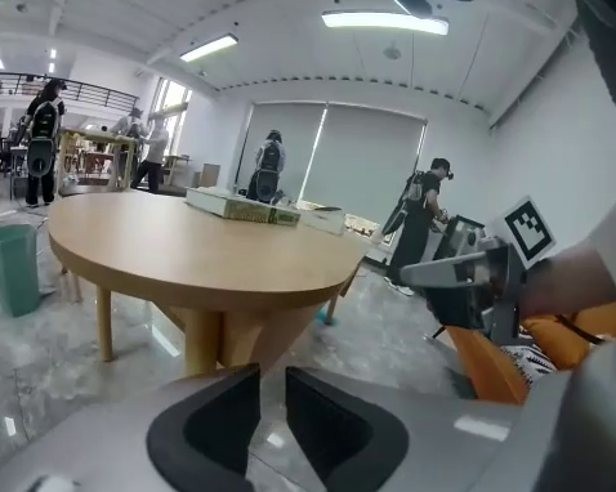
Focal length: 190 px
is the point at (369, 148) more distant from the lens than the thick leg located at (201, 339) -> Yes.
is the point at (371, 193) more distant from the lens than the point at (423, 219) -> Yes.
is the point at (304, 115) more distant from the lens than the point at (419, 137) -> Yes.
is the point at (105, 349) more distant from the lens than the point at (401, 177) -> No.
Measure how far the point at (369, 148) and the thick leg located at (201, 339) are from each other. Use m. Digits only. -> 3.70
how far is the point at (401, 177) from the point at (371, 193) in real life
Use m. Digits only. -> 0.55
